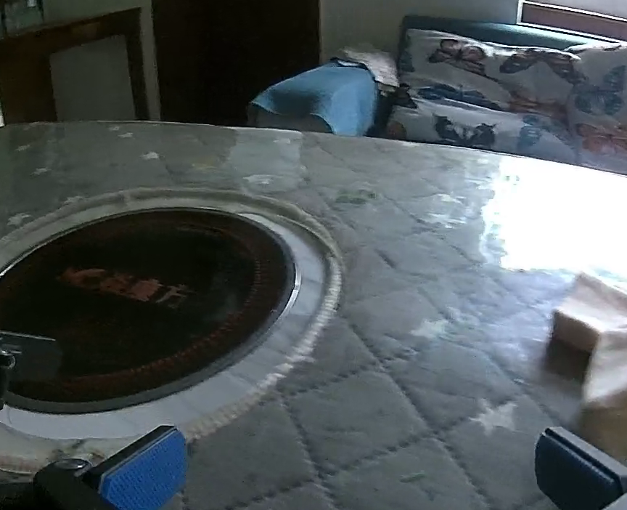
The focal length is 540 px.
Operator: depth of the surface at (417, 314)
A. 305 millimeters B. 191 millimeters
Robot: A
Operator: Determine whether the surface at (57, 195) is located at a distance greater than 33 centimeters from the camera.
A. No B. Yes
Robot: B
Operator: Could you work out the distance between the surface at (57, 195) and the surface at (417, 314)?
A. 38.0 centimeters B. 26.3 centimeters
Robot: A
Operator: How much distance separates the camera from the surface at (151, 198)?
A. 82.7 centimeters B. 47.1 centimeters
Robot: B
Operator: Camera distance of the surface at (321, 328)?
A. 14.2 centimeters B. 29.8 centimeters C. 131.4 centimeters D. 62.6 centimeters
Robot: B
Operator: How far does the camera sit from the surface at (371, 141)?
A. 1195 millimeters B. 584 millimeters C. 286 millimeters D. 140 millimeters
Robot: B
